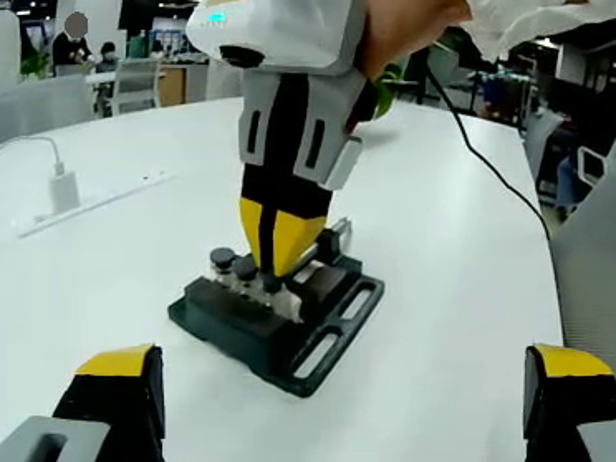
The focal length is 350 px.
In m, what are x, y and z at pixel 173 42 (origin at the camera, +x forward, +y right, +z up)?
(5.594, -2.651, 3.499)

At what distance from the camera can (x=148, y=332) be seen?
0.252 m

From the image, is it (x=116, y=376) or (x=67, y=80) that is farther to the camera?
(x=67, y=80)

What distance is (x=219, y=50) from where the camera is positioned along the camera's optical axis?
14.4 centimetres

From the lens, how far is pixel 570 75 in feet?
13.808

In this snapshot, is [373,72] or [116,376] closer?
[116,376]

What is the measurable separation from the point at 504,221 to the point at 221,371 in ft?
1.552

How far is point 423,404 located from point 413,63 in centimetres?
220.0

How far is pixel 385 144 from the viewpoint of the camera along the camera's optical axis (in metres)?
0.867

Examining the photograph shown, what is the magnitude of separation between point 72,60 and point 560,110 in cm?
560.3

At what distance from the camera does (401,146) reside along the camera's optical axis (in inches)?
34.23

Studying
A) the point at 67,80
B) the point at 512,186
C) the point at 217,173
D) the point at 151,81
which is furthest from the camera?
the point at 151,81

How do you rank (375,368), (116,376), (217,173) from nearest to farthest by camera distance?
1. (116,376)
2. (375,368)
3. (217,173)

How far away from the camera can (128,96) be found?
9.402 feet

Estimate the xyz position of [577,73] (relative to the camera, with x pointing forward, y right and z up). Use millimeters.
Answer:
(4131, 4493, 2575)

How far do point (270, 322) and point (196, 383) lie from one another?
0.072 meters

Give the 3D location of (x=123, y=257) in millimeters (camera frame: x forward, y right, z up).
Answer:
(336, -197, -31)

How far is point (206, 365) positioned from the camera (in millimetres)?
233

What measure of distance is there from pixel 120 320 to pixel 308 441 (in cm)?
17.9

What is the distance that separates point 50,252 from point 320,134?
34.1cm

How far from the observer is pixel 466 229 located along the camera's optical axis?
0.462m

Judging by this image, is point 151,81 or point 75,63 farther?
point 75,63

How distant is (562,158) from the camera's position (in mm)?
2351
